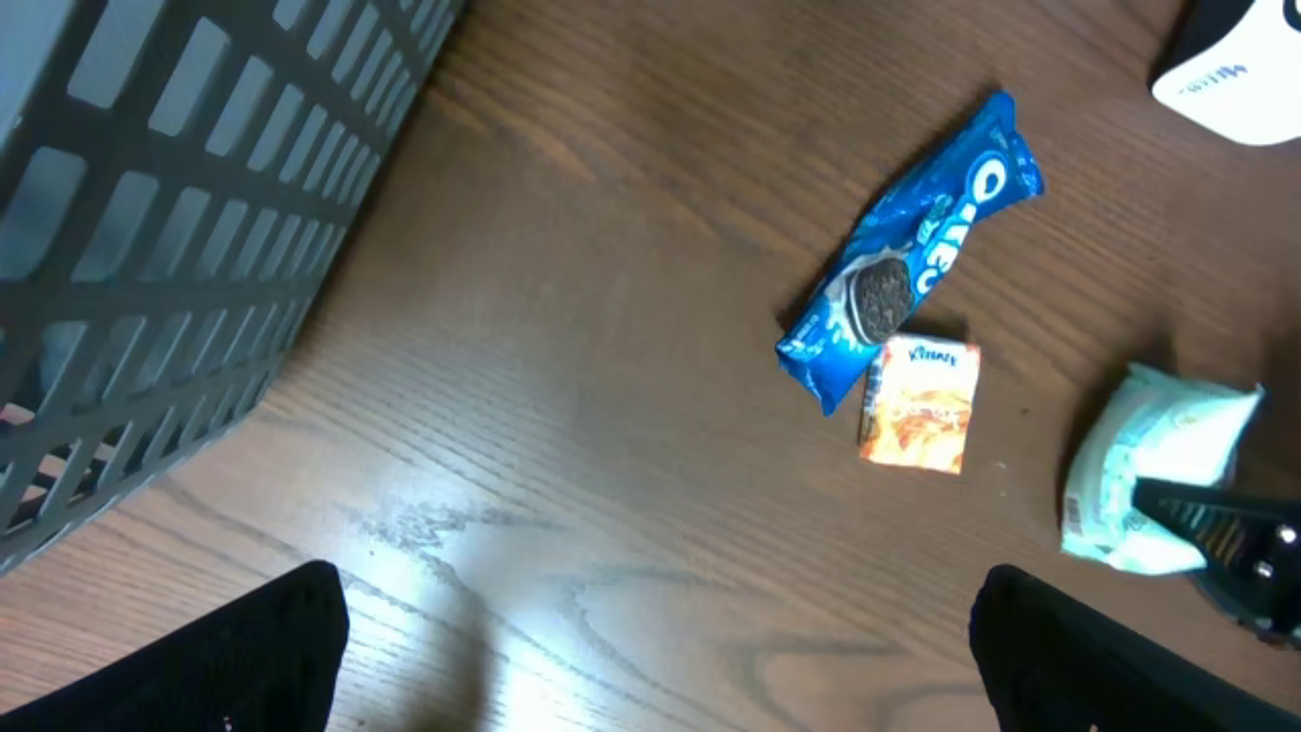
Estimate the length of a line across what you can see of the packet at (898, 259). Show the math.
Actual size ≈ 17.6 cm
Edge pixels: (791, 373), (1017, 136)
Size in the image = sqrt((1017 - 791)^2 + (373 - 136)^2) = 327 px
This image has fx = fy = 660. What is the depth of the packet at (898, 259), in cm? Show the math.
Depth = focal length * actual size / size in the image = 660 * 17.6 / 327 = 35.5 cm
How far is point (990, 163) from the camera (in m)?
0.340
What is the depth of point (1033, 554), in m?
0.409
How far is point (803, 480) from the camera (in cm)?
38.7
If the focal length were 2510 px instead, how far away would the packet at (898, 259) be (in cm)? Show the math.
Depth = focal length * actual size / size in the image = 2510 * 17.6 / 327 = 135.1 cm
